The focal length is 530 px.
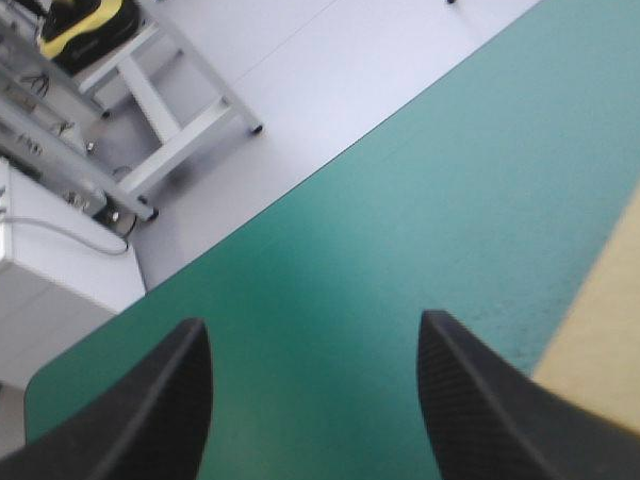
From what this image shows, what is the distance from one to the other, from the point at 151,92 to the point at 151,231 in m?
0.944

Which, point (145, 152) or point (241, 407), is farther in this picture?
point (145, 152)

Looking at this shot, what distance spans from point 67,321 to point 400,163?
4.574ft

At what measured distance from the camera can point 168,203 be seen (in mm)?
2267

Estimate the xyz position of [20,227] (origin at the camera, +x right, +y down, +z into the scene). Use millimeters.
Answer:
(-890, -39, 1561)

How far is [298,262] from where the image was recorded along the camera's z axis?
1.972ft

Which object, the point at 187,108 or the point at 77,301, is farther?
the point at 187,108

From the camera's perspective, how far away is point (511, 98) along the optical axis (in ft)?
1.883

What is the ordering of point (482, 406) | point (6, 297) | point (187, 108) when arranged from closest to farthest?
point (482, 406) < point (6, 297) < point (187, 108)

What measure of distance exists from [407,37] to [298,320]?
174.5 centimetres

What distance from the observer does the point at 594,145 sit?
50.8 cm

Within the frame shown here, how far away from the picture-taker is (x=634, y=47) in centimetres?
53.5

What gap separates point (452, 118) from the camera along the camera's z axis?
0.599 meters

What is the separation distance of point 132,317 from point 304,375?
277mm

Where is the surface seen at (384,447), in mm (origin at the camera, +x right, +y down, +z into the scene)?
(55, 175, 458)

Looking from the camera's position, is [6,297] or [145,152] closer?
[6,297]

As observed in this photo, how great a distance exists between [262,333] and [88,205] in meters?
1.997

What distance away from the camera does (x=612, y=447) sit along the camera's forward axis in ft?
0.226

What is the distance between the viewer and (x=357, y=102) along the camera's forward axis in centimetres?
198.9

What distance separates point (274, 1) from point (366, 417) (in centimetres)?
261.0

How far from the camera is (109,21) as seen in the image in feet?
11.342

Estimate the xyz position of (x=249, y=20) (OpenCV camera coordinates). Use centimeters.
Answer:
(-36.6, -114.5, 269.5)

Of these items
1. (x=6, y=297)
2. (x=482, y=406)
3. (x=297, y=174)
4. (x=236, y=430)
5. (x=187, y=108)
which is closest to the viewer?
(x=482, y=406)
